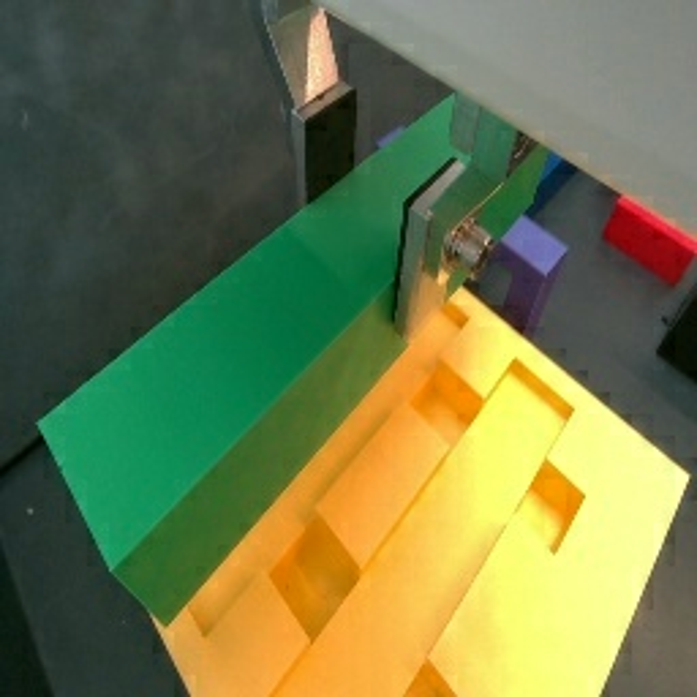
i need the depth for the spot at pixel (456, 181)
Use centimeters. Answer: It's roughly 11.0 cm from the lens.
How far is the spot at pixel (23, 420) from me, looking through this camera in centimeters? Answer: About 28.4 cm.
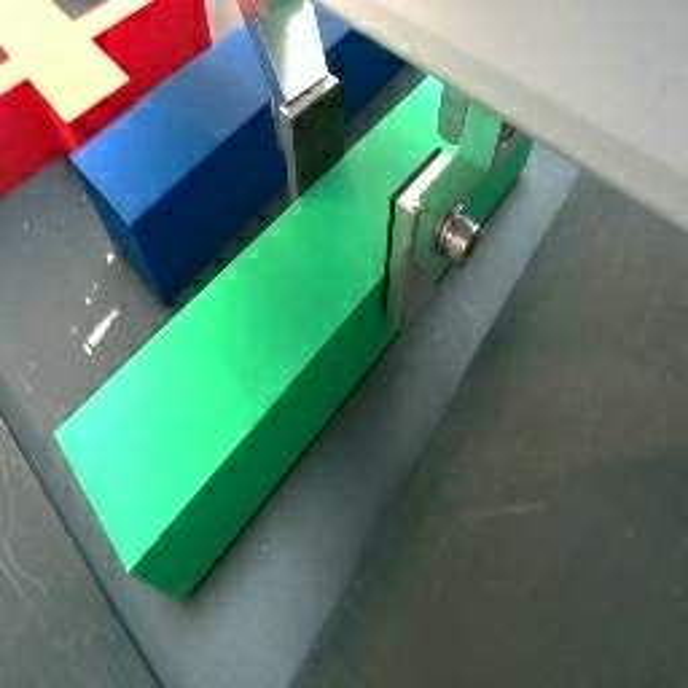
i need the depth for the spot at pixel (611, 399)
Use centimeters. Answer: It's roughly 10.5 cm from the lens.
How far is the spot at pixel (619, 173) from me, looking through this camera in centimeters? Answer: About 6.1 cm.
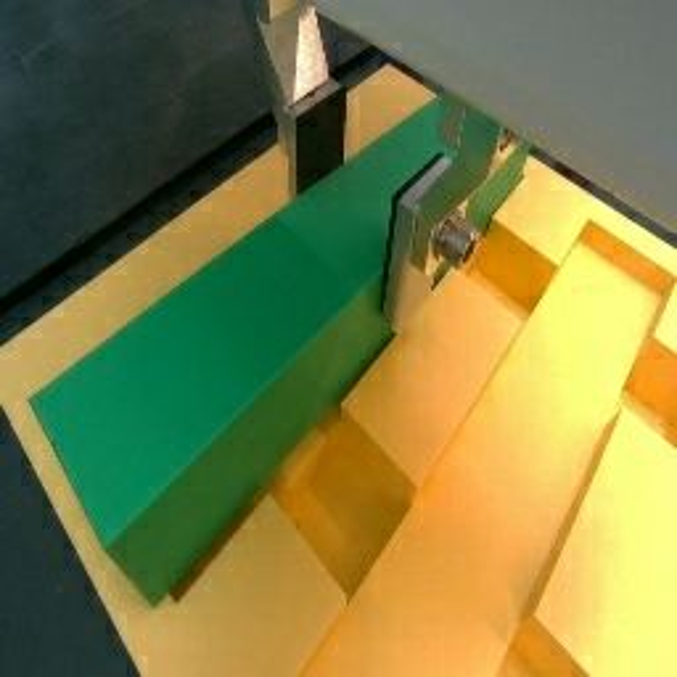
i need the depth for the spot at pixel (75, 524)
Use centimeters. Answer: It's roughly 11.9 cm from the lens.
How far is the spot at pixel (210, 326) from me, looking through this camera in centimeters? Answer: About 10.9 cm.
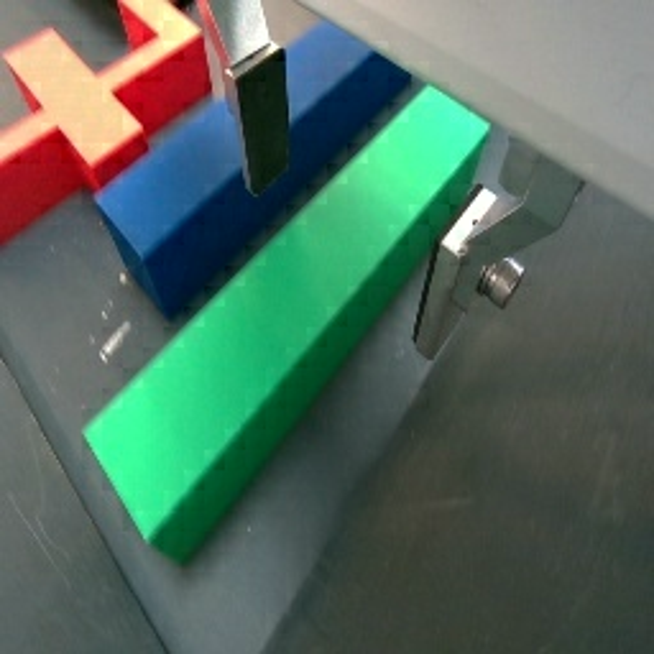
i need the depth for the spot at pixel (272, 609)
Use centimeters. Answer: It's roughly 14.3 cm from the lens.
How far is the spot at pixel (542, 473) from me, looking through this camera in centimeters? Answer: About 10.8 cm.
